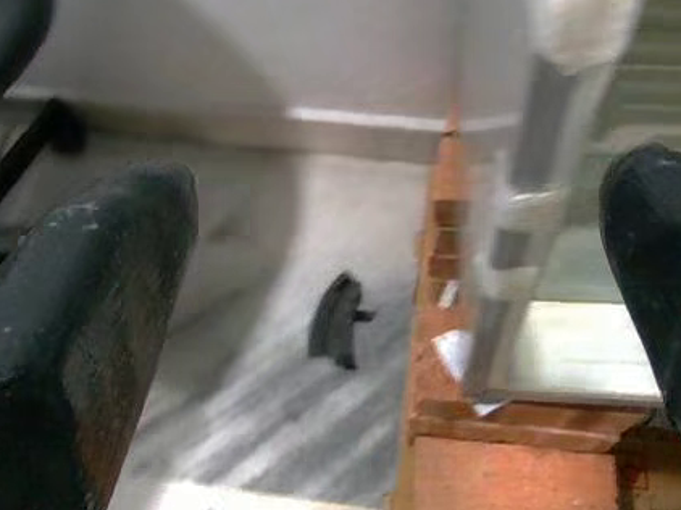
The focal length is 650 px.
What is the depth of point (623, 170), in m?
0.091
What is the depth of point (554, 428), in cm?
65.3
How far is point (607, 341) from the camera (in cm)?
57.5
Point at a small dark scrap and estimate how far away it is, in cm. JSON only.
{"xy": [342, 318], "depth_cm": 87.1}
